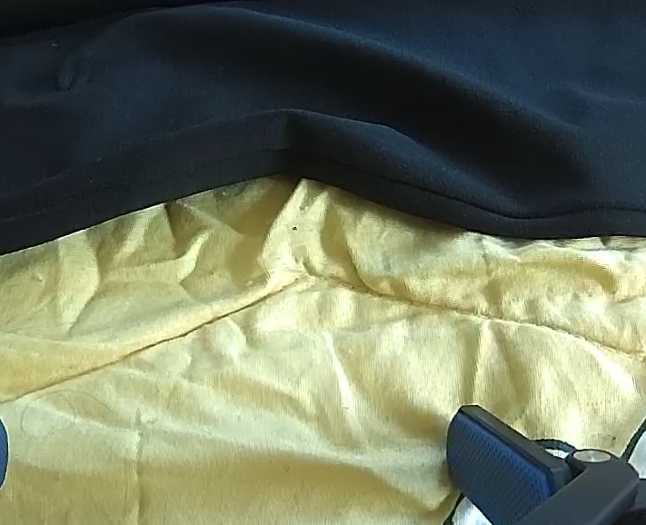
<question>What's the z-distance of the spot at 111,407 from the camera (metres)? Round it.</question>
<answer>It's about 0.16 m away.</answer>
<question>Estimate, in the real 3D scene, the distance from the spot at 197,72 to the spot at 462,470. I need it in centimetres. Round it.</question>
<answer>Estimated: 18 cm.</answer>
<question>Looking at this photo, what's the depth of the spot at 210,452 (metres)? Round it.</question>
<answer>About 0.15 m from the camera.</answer>
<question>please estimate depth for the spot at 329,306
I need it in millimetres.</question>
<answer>Its depth is about 181 mm.</answer>
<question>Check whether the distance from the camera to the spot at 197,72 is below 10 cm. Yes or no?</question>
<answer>No.</answer>
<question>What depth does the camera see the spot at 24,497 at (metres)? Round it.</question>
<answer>0.15 m or so.</answer>
